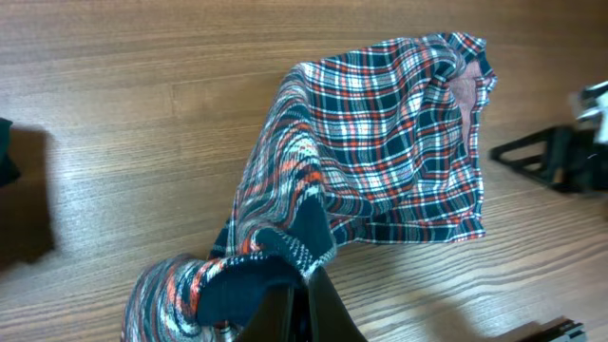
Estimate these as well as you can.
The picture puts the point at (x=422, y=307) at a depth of 17 inches.
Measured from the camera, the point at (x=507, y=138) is 21 inches away.
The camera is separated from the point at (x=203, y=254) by 14 inches.
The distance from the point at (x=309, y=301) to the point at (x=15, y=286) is 15 inches.
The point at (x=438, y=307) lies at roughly 17 inches from the camera.
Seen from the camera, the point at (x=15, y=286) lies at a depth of 12 inches.
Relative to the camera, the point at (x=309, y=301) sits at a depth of 3 inches.
